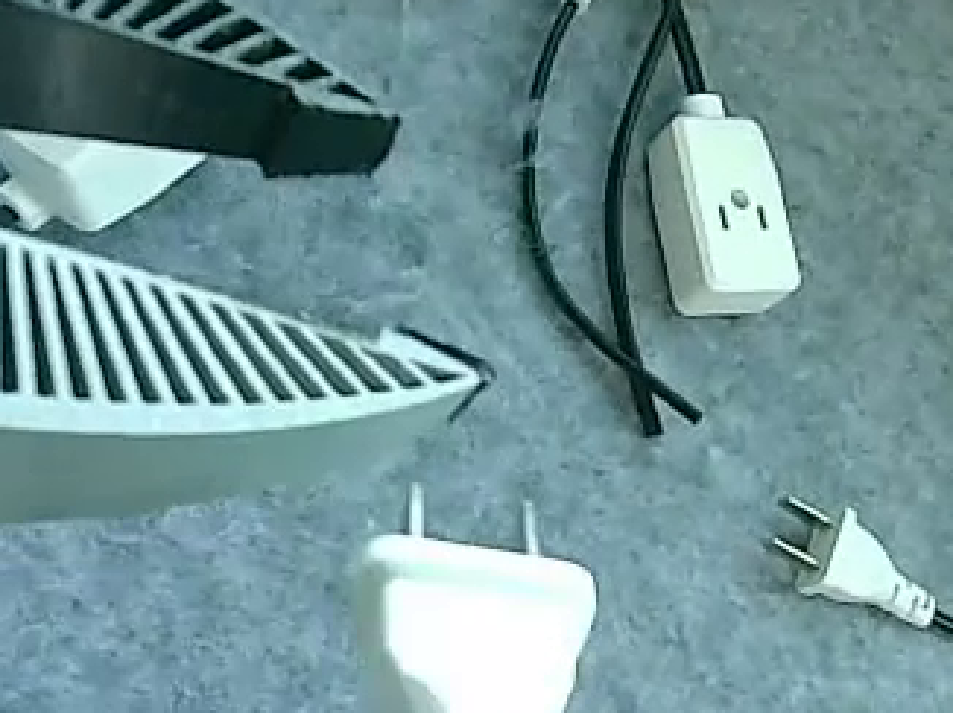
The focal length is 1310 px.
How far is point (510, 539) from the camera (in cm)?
30.9
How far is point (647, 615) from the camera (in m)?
0.32
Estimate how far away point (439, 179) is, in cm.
31.8
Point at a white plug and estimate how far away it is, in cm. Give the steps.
Position in the image: (723, 220)
Edge pixels: (695, 98), (743, 315)
Span in pixels = √((743 − 695)² + (315 − 98)²) = 222 px
Real span ≈ 5.5 cm
Distance = focal length × real span / span in pixels = 1310 × 5.5 / 222 = 32.5 cm
